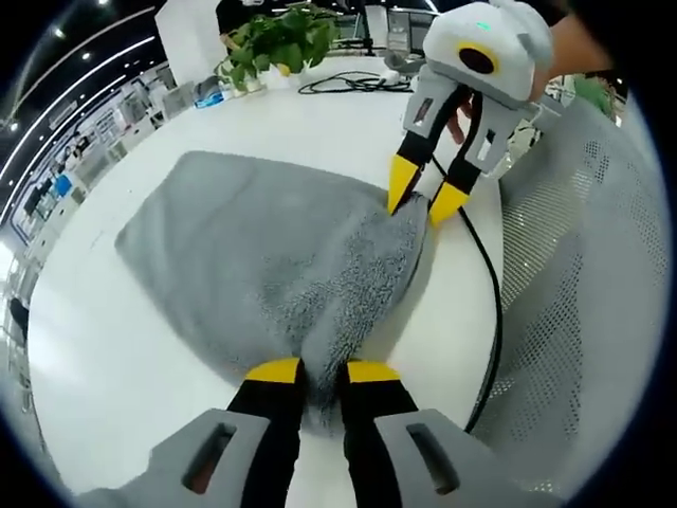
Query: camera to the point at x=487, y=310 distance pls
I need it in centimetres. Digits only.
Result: 12.7
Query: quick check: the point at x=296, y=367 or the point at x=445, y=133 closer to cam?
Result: point at x=296, y=367
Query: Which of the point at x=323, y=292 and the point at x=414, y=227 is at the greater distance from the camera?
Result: point at x=414, y=227
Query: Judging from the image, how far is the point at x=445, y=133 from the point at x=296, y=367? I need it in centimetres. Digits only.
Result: 35.6
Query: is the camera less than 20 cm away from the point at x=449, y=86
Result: Yes.
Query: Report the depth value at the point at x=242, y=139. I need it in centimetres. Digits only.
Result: 32.1
